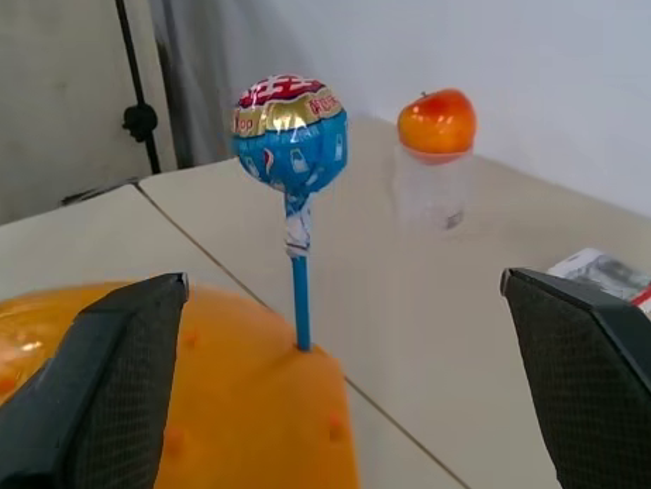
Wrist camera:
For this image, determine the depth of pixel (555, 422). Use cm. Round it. 8 centimeters, roughly.
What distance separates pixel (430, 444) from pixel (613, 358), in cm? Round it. Looks like 29 centimeters.
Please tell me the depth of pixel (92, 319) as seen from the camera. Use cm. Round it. Estimated at 8 centimeters.
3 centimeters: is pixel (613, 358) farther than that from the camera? yes
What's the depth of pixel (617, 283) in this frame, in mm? The depth is 438 millimeters.
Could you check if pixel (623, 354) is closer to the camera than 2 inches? no
